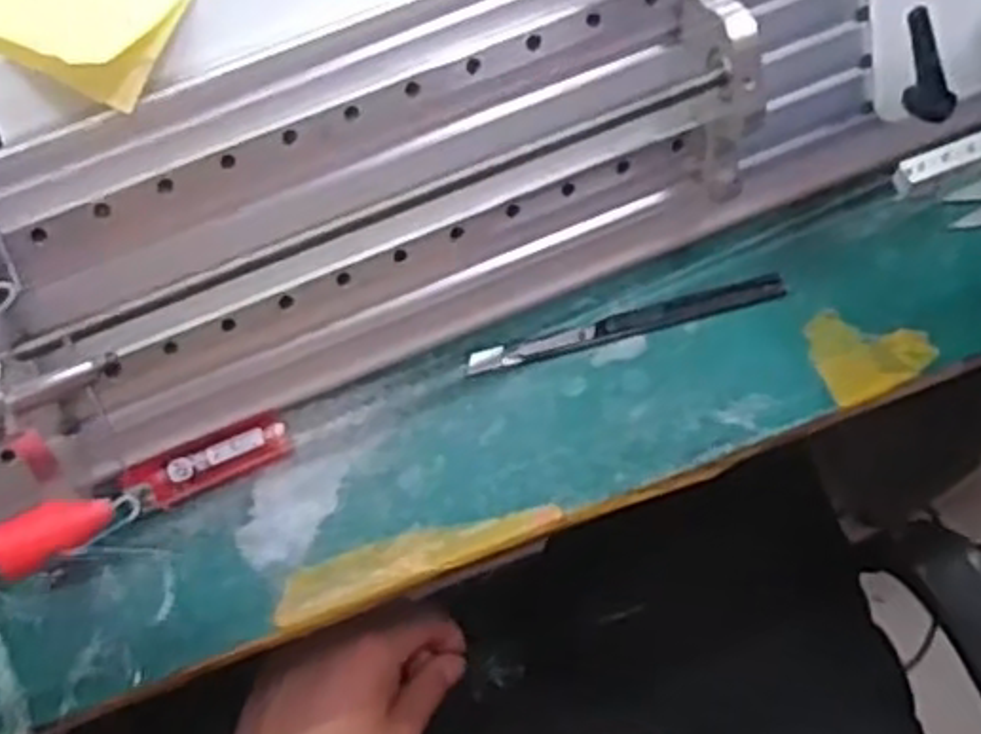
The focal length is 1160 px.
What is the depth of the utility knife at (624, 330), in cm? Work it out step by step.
Edges: (466, 366), (783, 284)
True span across the view ≈ 15.1 cm
Span in the image = sqrt((783 - 466)^2 + (366 - 284)^2) = 327 px
Depth = focal length * true span / span in the image = 1160 * 15.1 / 327 = 53.6 cm
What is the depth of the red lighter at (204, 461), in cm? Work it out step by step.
Edges: (123, 489), (286, 423)
True span across the view ≈ 7.8 cm
Span in the image = sqrt((286 - 123)^2 + (489 - 423)^2) = 176 px
Depth = focal length * true span / span in the image = 1160 * 7.8 / 176 = 51.4 cm
